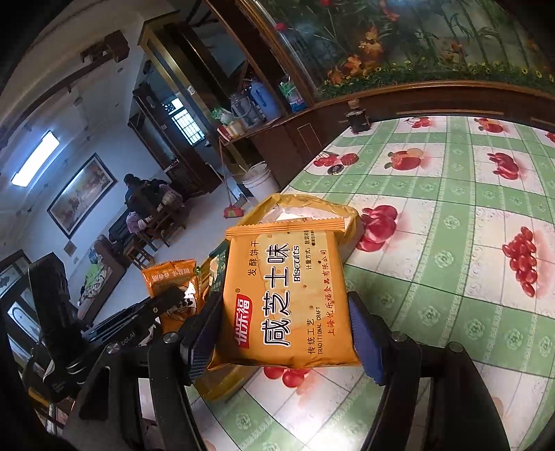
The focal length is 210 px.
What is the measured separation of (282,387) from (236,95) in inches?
72.35

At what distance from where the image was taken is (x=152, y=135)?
11.952 ft

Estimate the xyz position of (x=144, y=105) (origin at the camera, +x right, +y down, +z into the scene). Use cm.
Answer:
(-232.3, -223.2, 248.8)

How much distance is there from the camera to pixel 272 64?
1190mm

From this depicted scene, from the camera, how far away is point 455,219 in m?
0.202

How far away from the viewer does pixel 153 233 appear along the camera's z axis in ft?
9.701

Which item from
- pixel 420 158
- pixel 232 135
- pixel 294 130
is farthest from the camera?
pixel 232 135

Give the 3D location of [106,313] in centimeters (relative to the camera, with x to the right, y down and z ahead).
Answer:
(-318.9, 134.9, 268.4)

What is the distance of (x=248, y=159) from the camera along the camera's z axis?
6.795 feet

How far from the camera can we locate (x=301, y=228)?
0.442 feet

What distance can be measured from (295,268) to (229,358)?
59 mm

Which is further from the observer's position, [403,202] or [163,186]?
[163,186]

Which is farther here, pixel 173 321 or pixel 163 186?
pixel 163 186

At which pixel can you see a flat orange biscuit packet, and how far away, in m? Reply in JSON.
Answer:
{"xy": [288, 298], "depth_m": 0.106}

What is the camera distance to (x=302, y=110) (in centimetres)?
128.8

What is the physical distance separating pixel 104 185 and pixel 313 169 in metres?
5.144

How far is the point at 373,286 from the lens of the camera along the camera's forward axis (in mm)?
214

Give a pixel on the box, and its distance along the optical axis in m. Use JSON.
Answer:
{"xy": [305, 205], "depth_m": 0.336}

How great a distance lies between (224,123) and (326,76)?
1061mm
